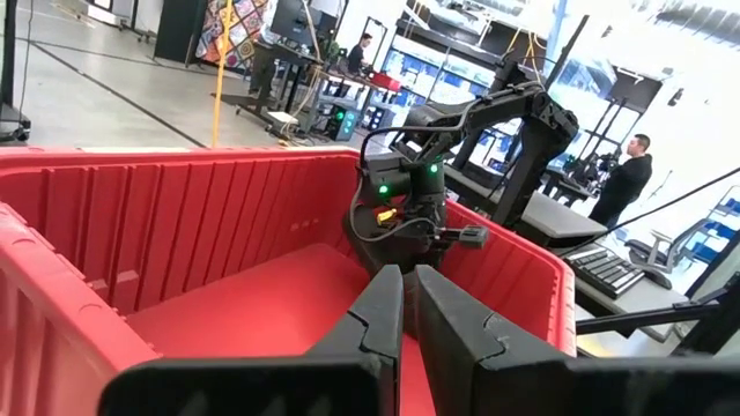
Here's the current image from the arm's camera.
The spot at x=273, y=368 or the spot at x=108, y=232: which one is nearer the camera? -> spot at x=273, y=368
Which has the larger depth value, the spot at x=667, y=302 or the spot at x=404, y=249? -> spot at x=667, y=302
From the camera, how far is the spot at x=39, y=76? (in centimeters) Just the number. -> 325.9
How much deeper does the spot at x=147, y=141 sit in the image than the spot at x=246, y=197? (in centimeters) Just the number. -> 248.9
